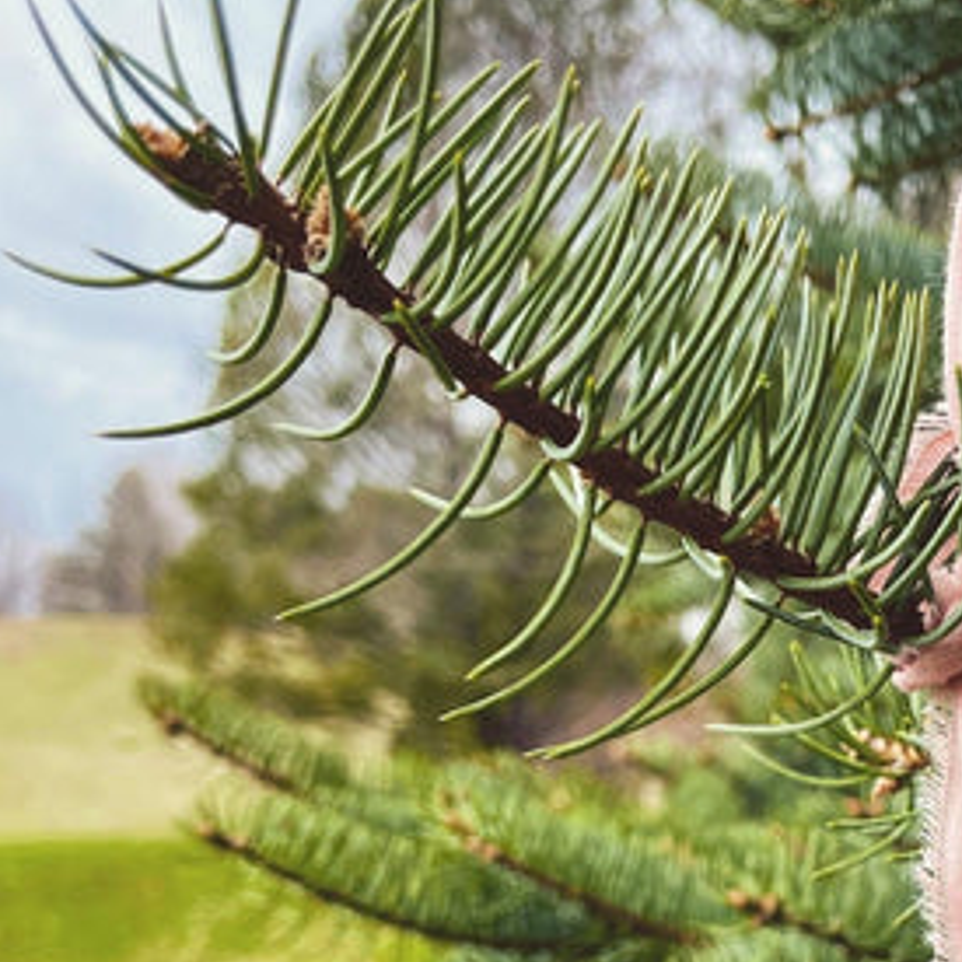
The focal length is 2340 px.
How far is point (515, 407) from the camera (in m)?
0.304
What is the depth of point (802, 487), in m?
0.343
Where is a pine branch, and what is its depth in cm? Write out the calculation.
Location: (498, 386)
Endpoints: (141, 134), (904, 638)
Span in pixels = sqrt((904 - 141)^2 + (638 - 134)^2) = 914 px
Physical span ≈ 11.7 cm
Depth = focal length * physical span / span in pixels = 2340 * 11.7 / 914 = 30.0 cm
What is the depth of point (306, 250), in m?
0.285
